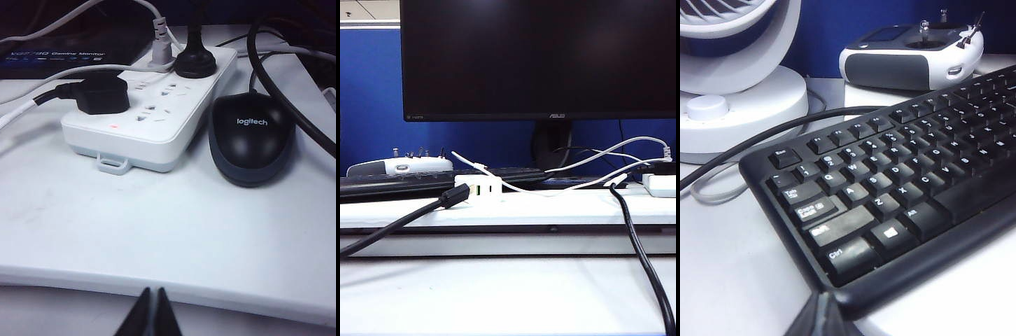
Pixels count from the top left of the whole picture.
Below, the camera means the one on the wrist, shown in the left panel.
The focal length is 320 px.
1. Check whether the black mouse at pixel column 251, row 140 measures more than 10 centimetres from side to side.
no
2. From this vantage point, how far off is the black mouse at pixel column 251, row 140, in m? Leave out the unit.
0.199
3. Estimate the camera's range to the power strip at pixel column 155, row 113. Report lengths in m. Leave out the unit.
0.231
